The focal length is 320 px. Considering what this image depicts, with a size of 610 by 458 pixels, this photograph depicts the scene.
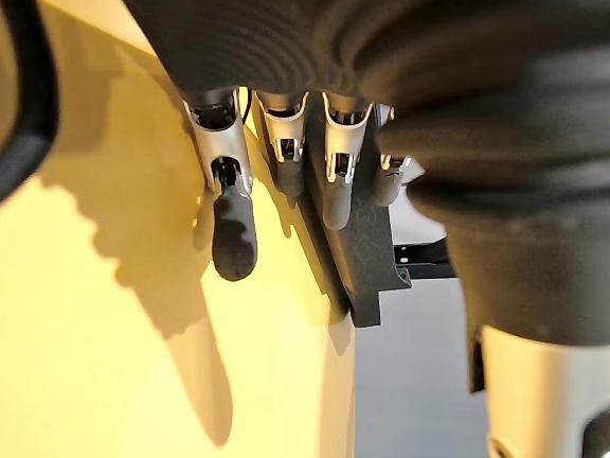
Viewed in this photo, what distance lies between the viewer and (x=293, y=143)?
0.141 metres

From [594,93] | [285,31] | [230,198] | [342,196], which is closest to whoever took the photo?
[594,93]

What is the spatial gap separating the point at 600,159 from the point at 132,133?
0.094 metres

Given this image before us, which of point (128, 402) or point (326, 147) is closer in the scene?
point (128, 402)

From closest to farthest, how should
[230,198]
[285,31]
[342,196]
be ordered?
[285,31], [230,198], [342,196]

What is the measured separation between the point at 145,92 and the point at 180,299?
0.056m

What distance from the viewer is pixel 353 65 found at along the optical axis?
2.65 inches

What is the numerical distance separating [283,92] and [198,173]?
43 millimetres

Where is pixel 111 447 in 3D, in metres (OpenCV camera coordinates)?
(-0.040, 0.045, 0.066)

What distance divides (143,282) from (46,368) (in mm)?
26

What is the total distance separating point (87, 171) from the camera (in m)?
0.069

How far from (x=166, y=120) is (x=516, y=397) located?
109 mm

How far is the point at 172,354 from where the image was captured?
0.086m

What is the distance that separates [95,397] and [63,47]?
0.069 metres

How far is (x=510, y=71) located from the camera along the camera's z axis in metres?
0.044

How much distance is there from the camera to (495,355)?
0.060 m

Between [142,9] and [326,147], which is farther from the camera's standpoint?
[326,147]

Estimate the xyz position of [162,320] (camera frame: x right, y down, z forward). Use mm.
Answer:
(-37, 24, 84)

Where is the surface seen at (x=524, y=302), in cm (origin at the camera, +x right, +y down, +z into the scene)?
(3.8, 1.3, 5.3)

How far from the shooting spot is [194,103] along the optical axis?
0.300ft

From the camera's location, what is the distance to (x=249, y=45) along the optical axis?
0.072m

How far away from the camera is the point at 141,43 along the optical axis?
87 millimetres

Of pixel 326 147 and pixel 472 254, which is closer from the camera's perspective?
pixel 472 254
